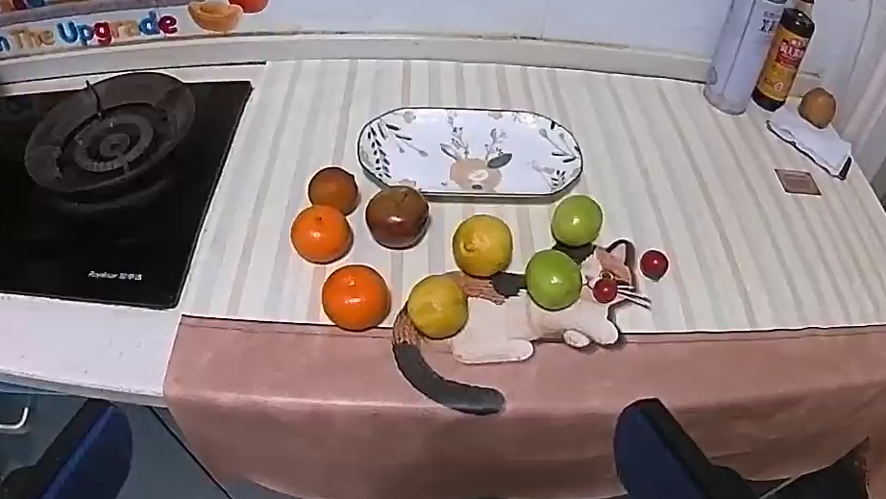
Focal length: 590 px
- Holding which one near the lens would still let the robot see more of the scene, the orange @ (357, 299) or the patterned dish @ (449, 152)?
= the orange
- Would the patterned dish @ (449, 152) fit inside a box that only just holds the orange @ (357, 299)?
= no
